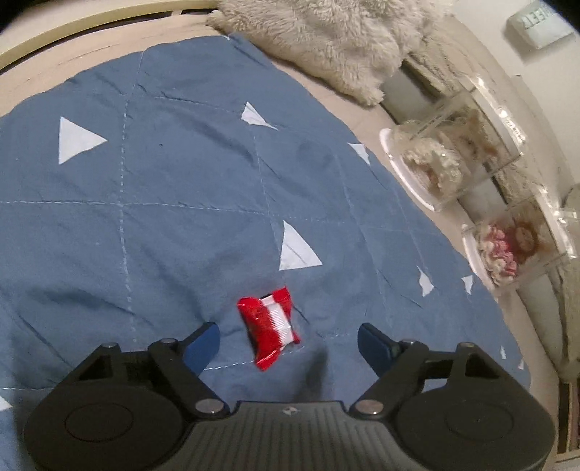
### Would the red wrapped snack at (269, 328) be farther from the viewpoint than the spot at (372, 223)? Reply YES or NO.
NO.

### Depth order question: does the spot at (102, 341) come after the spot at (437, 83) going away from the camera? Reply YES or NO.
NO.

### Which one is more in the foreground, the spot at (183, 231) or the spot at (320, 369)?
The spot at (183, 231).

